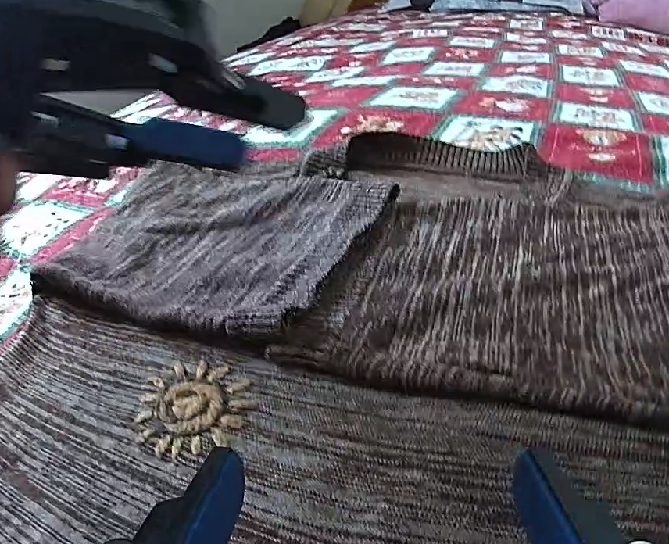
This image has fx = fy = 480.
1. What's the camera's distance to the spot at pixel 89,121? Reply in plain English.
The spot at pixel 89,121 appears at a camera distance of 0.176 metres.
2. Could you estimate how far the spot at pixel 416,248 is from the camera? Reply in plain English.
The spot at pixel 416,248 appears at a camera distance of 0.248 metres.
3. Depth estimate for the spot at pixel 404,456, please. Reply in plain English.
The spot at pixel 404,456 appears at a camera distance of 0.150 metres.
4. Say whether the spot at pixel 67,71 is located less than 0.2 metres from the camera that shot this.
yes
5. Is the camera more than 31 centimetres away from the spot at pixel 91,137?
no
